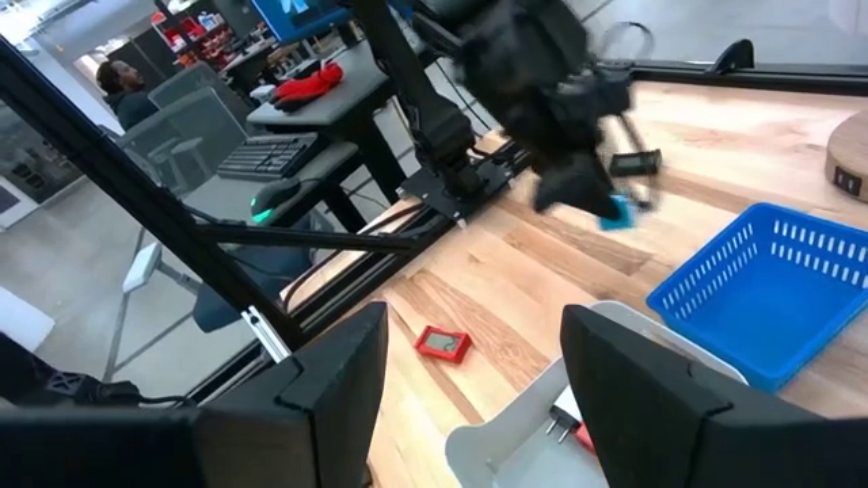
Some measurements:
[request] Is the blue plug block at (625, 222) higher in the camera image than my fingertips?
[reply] yes
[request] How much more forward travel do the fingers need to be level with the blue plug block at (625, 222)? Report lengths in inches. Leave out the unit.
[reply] 13.1
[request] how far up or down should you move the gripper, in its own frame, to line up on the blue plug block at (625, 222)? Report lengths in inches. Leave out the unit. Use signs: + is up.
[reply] -3.1
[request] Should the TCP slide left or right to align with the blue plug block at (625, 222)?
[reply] right
